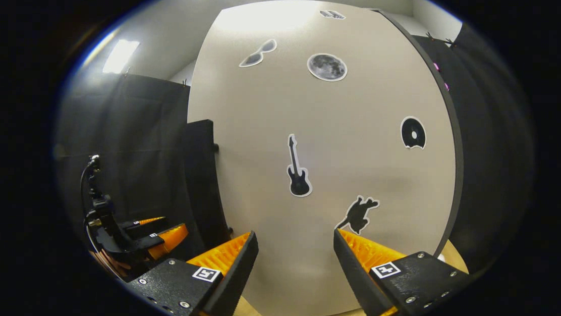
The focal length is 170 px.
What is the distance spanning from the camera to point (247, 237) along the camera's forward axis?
138 millimetres

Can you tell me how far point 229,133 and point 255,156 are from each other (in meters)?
0.05

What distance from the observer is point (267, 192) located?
17.6 centimetres

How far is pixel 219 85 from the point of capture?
19.7cm

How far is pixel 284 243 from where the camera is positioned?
171 mm

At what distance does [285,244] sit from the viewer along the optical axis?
170 millimetres

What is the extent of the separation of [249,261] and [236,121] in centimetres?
17.1

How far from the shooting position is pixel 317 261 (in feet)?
0.52

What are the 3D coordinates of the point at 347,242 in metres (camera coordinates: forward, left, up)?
(0.113, -0.057, -0.083)

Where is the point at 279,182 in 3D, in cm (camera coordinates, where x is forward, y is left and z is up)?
(17.2, 0.1, -3.1)

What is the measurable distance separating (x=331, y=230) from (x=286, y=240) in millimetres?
56

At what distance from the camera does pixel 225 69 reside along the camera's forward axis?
0.20 meters

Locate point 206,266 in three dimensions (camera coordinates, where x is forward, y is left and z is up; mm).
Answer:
(77, 53, -83)

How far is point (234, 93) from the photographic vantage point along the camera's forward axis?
0.19m

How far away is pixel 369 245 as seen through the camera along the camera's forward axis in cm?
9.7
